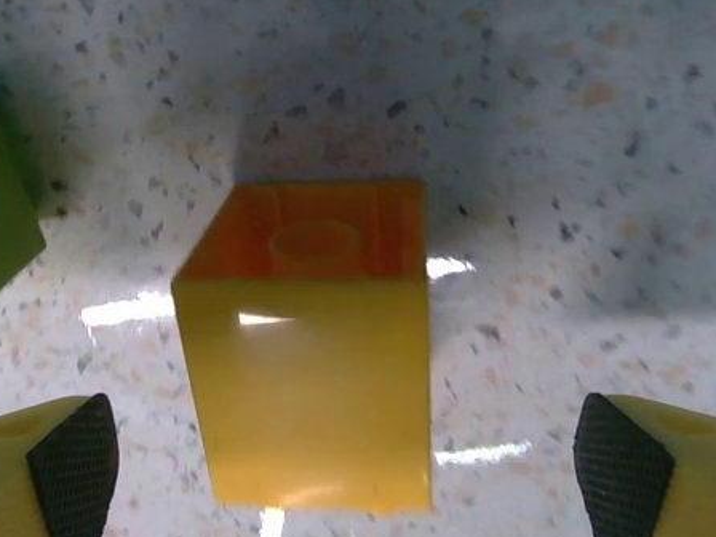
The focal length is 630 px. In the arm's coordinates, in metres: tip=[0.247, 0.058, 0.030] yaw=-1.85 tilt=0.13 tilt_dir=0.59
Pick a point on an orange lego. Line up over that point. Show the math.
Orange lego: pixel (299, 291)
Spot straight below the gripper: (345, 427)
Gap right in the picture ≈ -0.005 m
Gap up in the picture ≈ 0.028 m
Picture right, in the arm's axes = (cos(yaw), sin(yaw)) = (cos(-1.85), sin(-1.85)) = (-0.276, -0.961)
Picture up, in the arm's axes = (-sin(yaw), cos(yaw)) = (0.961, -0.276)
Move = gap right * picture right + gap up * picture up = -0.005 * (-0.276, -0.961) + 0.028 * (0.961, -0.276) = (0.028, -0.003) m
Target = tip + move = (0.247, 0.058) + (0.028, -0.003) = (0.275, 0.055) m
Length of the move = sqrt(0.028^2 + (-0.003)^2) = 0.028 m
Lined up to begin with (within 0.02 m)? 0.028 >= 0.02, so no
